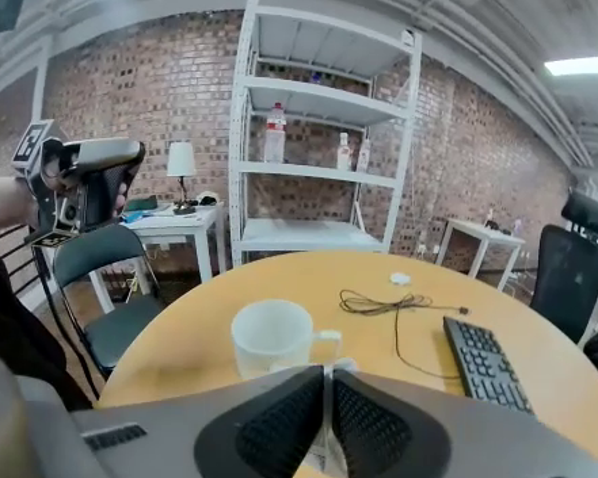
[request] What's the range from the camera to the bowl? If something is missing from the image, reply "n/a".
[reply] n/a
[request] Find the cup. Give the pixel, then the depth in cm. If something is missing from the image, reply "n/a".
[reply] (x=270, y=333), 25 centimetres
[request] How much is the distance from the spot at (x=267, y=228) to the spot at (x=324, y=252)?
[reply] Approx. 78 centimetres
